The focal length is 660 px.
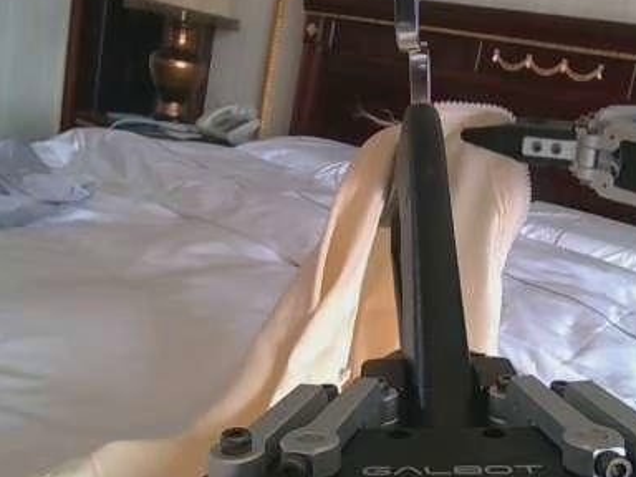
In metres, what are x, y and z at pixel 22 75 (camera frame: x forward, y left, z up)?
(3.519, 1.505, 0.841)

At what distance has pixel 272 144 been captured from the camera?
207.7 centimetres

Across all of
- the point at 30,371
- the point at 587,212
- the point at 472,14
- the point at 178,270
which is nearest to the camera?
the point at 30,371

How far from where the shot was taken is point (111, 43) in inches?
142.66

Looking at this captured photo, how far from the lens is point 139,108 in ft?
12.14

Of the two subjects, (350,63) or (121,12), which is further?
(121,12)

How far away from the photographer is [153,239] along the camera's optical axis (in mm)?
1040

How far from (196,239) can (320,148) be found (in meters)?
1.08

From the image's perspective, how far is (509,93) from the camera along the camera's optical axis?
1.90 m

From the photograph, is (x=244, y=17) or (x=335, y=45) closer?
(x=335, y=45)

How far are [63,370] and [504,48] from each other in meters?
1.64

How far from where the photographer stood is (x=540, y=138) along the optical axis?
33.5 cm

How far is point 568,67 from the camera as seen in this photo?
5.799ft

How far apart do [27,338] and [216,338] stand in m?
0.19

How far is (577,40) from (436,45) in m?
0.47

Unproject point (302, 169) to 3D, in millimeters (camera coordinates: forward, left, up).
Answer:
(1944, 42, 204)

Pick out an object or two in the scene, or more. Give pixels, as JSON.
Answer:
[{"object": "cream cloth", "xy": [346, 265]}, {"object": "black bar", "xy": [426, 232]}]

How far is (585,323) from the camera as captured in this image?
0.86 meters
